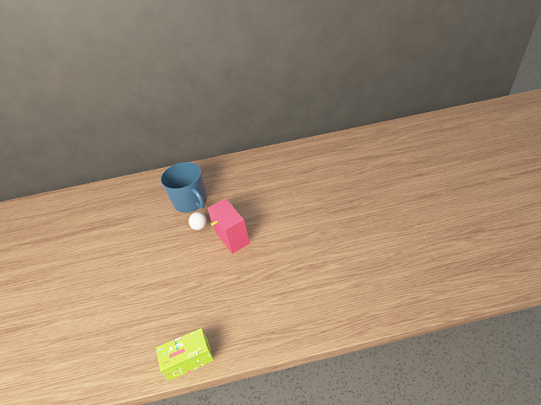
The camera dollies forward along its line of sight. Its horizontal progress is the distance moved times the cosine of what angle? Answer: 45 deg.
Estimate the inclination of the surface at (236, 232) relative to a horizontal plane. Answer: 90 deg.
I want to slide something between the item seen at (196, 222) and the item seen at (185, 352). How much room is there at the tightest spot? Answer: 10.0 in.
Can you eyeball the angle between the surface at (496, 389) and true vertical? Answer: 90 deg.
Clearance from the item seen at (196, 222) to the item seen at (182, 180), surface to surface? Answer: 0.6 in.
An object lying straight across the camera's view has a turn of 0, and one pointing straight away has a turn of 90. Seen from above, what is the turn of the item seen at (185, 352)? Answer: 22 deg.
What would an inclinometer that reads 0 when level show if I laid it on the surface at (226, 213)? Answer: 0 deg.
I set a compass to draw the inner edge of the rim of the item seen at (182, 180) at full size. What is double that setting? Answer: 3.6 in.
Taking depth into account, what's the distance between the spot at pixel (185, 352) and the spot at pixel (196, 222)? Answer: 11.7 in.
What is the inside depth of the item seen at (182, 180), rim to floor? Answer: 2.9 in.
